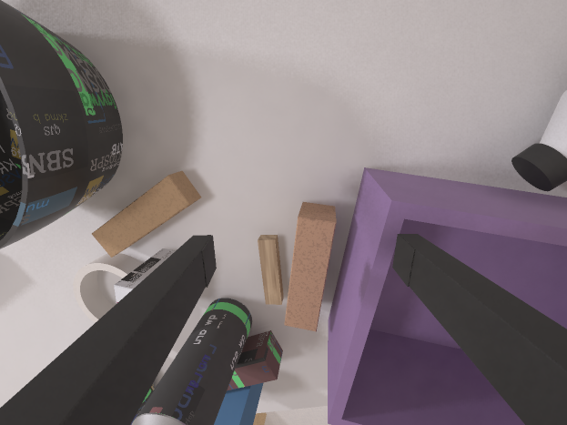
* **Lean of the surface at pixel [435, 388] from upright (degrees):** 0°
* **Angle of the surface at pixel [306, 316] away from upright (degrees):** 90°
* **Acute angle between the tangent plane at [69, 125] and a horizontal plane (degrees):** 80°
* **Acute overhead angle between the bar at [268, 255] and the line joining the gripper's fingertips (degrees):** 86°
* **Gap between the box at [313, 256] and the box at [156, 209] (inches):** 4 inches
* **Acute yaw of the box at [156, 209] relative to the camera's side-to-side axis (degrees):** 33°
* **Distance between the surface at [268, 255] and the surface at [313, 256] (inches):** 2 inches
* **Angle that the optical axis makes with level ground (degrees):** 70°
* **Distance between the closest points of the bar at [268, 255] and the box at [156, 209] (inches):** 3 inches
